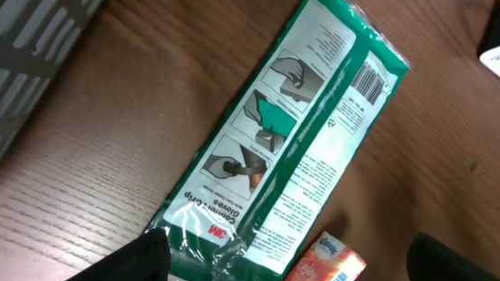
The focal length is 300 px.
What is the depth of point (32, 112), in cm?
21.5
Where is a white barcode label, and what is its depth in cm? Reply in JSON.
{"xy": [368, 83], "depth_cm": 30.7}
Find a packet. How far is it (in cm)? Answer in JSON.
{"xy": [246, 200], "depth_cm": 26.7}
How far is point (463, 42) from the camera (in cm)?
37.3
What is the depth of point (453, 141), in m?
0.379
